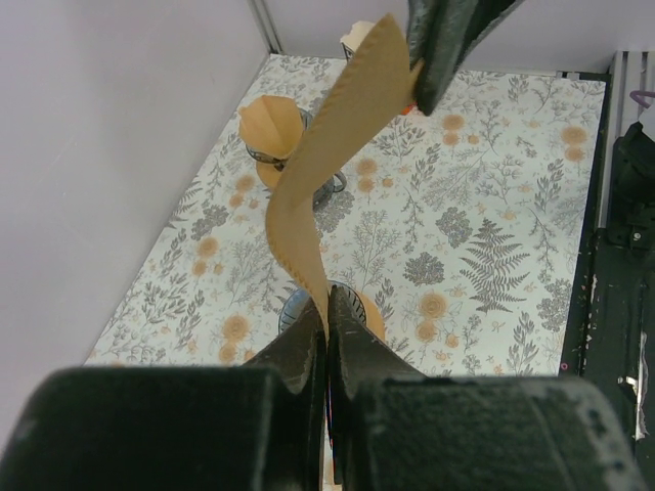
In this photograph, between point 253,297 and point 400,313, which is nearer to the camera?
point 400,313

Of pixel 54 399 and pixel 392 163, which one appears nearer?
pixel 54 399

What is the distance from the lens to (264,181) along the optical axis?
64.0 centimetres

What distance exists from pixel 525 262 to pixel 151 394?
640mm

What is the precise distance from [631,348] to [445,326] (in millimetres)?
234

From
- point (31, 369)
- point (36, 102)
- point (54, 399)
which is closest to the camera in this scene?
point (54, 399)

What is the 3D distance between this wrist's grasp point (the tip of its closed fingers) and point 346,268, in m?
0.51

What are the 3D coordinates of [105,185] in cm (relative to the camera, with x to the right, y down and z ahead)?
(-37.3, -10.0, 65.2)

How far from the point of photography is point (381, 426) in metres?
0.03

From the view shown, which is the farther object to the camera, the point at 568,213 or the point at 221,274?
the point at 221,274

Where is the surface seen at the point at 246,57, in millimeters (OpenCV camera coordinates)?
(-199, -430, 908)

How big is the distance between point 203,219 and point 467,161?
0.50 metres

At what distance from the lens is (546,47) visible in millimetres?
772

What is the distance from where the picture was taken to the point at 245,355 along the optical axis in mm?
626

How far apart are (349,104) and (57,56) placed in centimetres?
63.5

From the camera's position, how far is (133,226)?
0.72m

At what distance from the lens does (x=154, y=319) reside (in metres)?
0.69

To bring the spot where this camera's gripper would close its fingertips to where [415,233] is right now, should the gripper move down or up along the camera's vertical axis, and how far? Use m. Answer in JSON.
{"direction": "up", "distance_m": 0.041}

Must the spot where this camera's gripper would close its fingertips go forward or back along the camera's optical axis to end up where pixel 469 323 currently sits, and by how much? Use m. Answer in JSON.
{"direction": "forward", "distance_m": 0.426}

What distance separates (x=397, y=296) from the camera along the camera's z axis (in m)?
0.62

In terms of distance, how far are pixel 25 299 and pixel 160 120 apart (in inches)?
14.38

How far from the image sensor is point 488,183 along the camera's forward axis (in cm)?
67.0

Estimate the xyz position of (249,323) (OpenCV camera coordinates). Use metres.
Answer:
(-0.137, 0.125, 0.649)

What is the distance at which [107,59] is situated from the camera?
24.00 inches

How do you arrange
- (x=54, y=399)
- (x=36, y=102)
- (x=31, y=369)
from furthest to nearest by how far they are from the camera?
1. (x=31, y=369)
2. (x=36, y=102)
3. (x=54, y=399)

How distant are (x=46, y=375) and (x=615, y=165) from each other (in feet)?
3.15

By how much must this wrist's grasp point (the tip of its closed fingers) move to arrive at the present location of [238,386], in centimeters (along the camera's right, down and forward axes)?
(-0.6, -0.8, -11.7)
